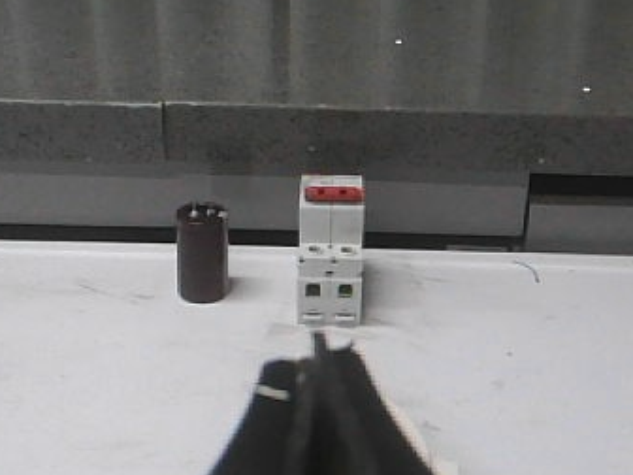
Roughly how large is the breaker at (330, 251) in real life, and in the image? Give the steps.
Actual span ≈ 8.0 cm
Opposite edges: (329, 323), (332, 176)
Span in pixels = √((332 − 329)² + (323 − 176)²) = 147 px
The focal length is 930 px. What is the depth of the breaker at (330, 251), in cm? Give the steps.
Distance = focal length × actual span ÷ span in pixels = 930 × 8.0 ÷ 147 = 50.6 cm
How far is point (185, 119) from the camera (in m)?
0.57
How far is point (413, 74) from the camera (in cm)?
63.5
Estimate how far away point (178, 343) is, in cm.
49.2
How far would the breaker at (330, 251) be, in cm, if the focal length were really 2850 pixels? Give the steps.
Distance = focal length × actual span ÷ span in pixels = 2850 × 8.0 ÷ 147 = 155.1 cm
